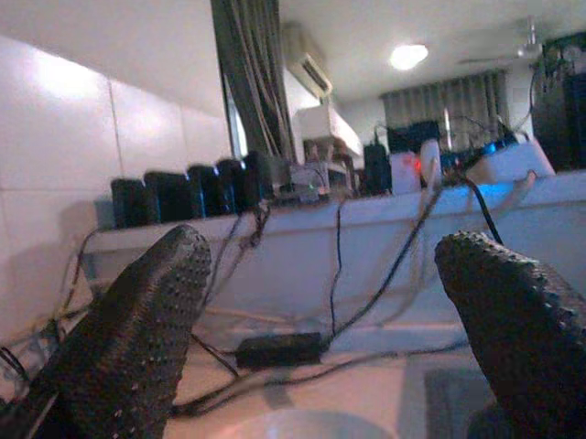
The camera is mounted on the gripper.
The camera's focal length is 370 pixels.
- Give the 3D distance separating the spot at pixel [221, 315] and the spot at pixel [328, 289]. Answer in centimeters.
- From the spot at pixel [221, 315] to the spot at pixel [328, 289] it is 20.0 cm.
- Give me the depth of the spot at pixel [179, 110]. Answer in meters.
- Looking through the camera, the spot at pixel [179, 110] is about 1.097 m away.
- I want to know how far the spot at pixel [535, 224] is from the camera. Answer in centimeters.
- Along the camera's viewing axis, the spot at pixel [535, 224] is 49.4 cm out.
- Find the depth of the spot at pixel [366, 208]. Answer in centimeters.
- In this image, the depth of the spot at pixel [366, 208] is roughly 54.4 cm.
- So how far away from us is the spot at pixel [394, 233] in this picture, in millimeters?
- Measured from the camera, the spot at pixel [394, 233] is 539 mm away.
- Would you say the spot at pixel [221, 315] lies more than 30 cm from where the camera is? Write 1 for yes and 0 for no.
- 1
